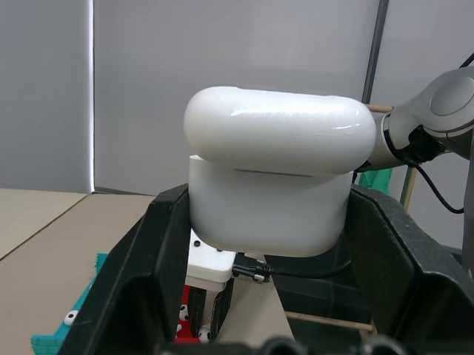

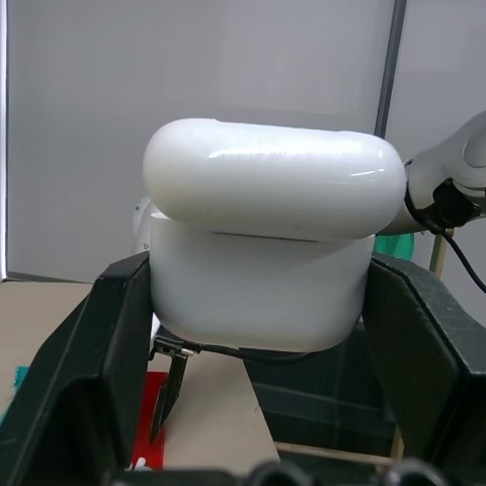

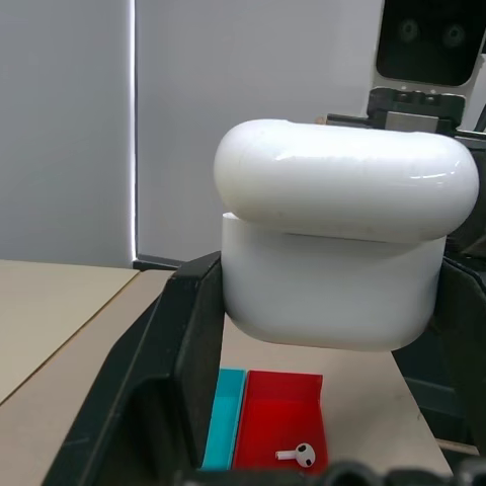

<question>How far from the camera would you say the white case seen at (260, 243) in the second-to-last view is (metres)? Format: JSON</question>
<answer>{"result_m": 0.086}</answer>
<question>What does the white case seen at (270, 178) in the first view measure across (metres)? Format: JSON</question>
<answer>{"result_m": 0.048}</answer>
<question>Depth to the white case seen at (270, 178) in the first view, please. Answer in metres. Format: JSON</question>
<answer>{"result_m": 0.086}</answer>
